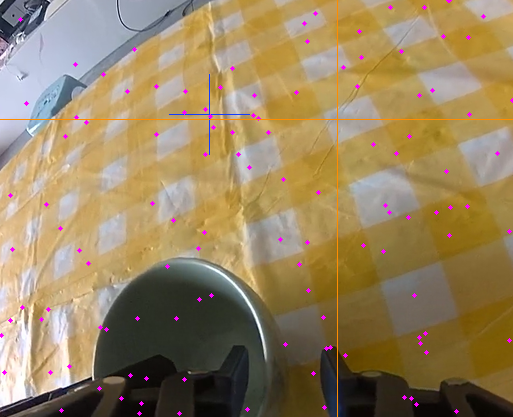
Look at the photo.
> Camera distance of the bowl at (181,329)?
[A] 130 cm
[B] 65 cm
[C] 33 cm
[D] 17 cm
D
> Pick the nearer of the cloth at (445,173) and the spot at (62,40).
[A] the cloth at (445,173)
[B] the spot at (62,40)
A
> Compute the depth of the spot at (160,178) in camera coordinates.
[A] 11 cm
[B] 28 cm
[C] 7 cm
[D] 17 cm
B
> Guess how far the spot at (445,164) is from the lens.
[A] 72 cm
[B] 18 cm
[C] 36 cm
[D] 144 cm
B
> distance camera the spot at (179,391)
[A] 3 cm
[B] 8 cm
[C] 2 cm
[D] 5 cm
B
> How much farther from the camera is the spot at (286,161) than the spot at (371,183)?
3 cm
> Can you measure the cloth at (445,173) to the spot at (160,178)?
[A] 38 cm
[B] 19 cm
B
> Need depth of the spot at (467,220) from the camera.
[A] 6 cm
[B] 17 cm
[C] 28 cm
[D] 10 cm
B
